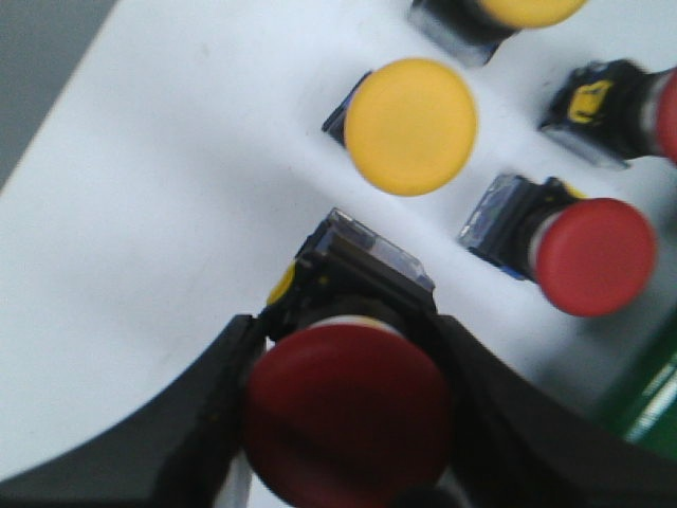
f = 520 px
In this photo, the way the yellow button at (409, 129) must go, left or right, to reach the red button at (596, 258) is right.
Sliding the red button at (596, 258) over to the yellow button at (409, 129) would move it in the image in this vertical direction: up.
